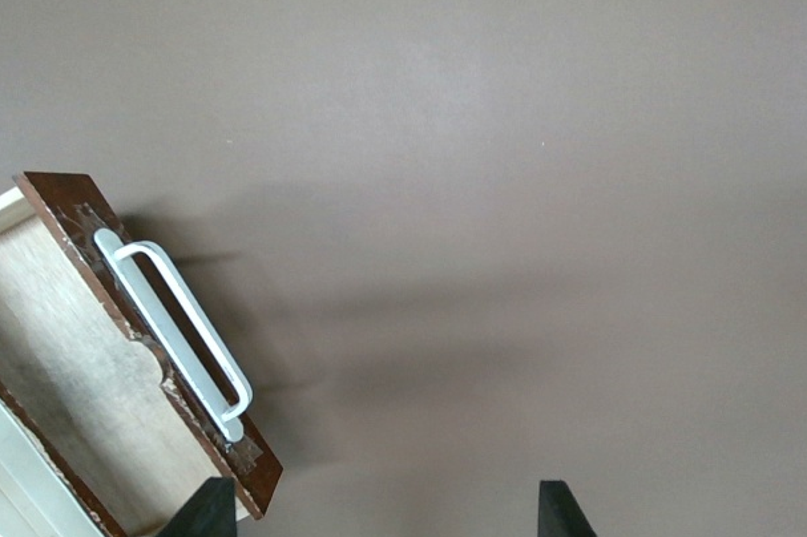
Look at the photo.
Input: What about the long white bar handle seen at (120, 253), within 19 cm of the jaw tips? Return a boolean.
Output: false
Input: What about the drawer seen at (129, 406), within 80 cm of the jaw tips? Return a boolean.
Output: true
